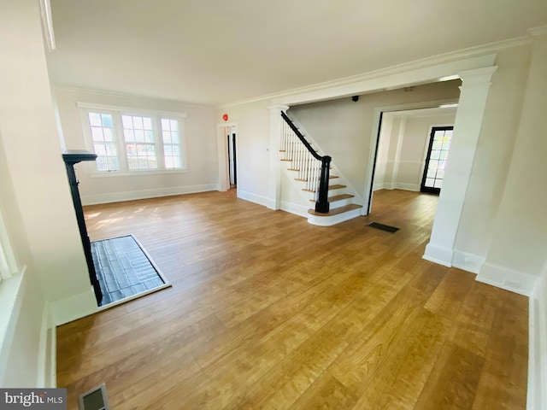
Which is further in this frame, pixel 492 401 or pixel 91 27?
pixel 91 27

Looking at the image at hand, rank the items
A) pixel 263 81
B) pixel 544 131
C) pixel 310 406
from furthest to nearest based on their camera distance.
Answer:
pixel 263 81 > pixel 544 131 > pixel 310 406

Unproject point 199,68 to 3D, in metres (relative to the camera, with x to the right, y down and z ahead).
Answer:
(-1.08, -1.99, 3.22)

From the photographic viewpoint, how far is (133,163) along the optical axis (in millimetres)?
5711

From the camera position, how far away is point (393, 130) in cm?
784

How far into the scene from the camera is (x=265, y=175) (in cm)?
546

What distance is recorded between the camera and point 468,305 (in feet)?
7.00

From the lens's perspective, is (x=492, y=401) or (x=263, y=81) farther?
(x=263, y=81)

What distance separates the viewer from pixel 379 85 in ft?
10.5

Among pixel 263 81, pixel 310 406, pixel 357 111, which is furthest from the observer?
pixel 357 111

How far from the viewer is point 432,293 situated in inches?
90.3

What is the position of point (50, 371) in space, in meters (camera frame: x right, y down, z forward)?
(-1.35, 1.01, 1.34)

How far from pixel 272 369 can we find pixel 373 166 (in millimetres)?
4268

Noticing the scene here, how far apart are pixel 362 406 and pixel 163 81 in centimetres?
496

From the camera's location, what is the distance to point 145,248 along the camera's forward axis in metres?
3.16

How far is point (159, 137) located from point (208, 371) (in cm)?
599

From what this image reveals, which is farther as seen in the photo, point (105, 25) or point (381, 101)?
point (381, 101)

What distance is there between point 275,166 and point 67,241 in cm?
391

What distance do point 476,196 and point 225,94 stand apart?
470cm

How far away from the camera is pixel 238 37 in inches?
89.0

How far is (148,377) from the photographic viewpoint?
4.61 feet

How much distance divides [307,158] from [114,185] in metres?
4.76

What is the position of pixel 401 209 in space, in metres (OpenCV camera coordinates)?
(3.16, 0.12, 5.47)
